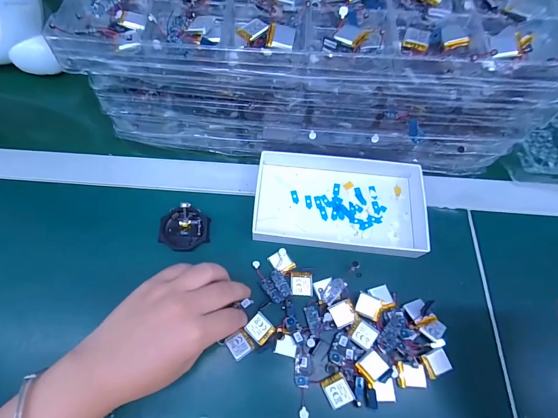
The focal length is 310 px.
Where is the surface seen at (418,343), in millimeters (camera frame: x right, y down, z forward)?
(128, 126, 309)

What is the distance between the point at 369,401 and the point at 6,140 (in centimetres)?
65.9

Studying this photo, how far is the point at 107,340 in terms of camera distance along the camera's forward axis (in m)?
0.22

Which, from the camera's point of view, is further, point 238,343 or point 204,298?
point 238,343

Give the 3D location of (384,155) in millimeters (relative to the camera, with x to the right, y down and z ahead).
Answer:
(119, -62, 377)

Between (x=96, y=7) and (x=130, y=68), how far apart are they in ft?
0.20

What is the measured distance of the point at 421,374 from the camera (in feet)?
0.96

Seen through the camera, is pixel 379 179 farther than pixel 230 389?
Yes

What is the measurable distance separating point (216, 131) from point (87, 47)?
0.481ft

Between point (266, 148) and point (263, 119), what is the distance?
1.64 inches

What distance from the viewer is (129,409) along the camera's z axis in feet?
0.86

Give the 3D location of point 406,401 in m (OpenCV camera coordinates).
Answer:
(0.109, 0.167, 0.286)

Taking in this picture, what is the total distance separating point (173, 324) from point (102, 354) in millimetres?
53

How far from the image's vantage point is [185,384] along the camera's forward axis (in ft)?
0.90

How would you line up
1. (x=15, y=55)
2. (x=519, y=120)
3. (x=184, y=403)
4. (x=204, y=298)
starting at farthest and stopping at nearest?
(x=15, y=55) > (x=519, y=120) > (x=184, y=403) > (x=204, y=298)

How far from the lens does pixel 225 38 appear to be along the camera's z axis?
0.898 ft

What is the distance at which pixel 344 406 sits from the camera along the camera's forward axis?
0.909 feet

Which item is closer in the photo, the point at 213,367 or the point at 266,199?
the point at 213,367

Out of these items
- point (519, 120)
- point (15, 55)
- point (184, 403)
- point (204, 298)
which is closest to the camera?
point (204, 298)

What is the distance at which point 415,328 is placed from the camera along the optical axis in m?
0.31

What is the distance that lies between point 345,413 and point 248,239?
0.18 m

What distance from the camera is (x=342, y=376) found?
0.29m

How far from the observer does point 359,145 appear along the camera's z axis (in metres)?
0.37
